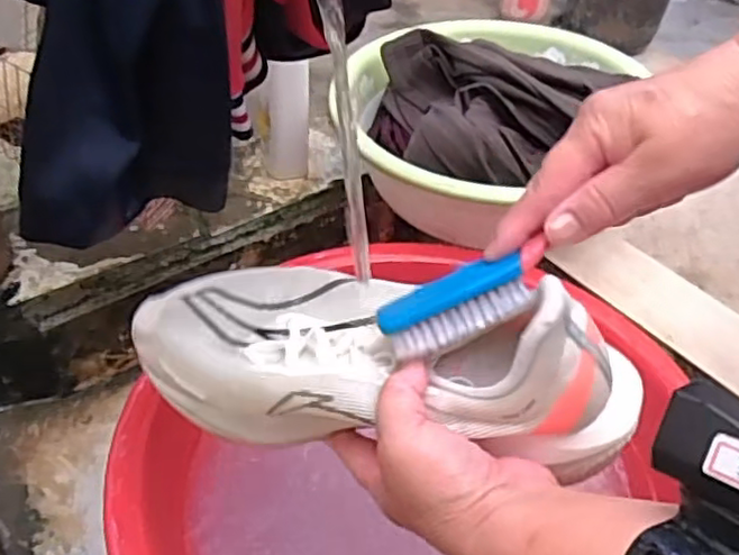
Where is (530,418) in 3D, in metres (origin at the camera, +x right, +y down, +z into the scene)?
(0.074, 0.064, 0.329)

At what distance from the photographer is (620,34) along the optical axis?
1434 millimetres

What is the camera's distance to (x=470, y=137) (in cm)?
67.9

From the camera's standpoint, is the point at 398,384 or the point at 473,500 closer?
the point at 473,500

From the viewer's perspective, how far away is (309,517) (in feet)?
1.841

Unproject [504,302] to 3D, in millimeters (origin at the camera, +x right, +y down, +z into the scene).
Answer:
(67, 12, 354)

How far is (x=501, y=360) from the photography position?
39.1cm

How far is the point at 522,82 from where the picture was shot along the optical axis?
0.712m

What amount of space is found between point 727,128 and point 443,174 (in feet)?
1.204

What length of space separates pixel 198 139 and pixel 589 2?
129.6 cm

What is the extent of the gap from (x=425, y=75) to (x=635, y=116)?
0.469m

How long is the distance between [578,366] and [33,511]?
535mm

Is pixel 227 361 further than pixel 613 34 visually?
No

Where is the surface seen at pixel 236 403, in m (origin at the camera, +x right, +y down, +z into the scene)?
(-0.074, 0.070, 0.398)

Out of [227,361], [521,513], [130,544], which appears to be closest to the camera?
[521,513]

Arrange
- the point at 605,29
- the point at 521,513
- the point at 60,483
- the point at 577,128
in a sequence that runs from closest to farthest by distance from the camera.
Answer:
the point at 521,513 → the point at 577,128 → the point at 60,483 → the point at 605,29

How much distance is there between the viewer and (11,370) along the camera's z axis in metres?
0.692

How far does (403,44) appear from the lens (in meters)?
0.762

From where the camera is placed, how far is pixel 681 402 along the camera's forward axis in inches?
10.06

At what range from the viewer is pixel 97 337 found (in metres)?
0.716

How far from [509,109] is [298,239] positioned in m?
0.273

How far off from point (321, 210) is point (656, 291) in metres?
0.369

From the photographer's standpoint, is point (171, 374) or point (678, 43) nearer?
point (171, 374)
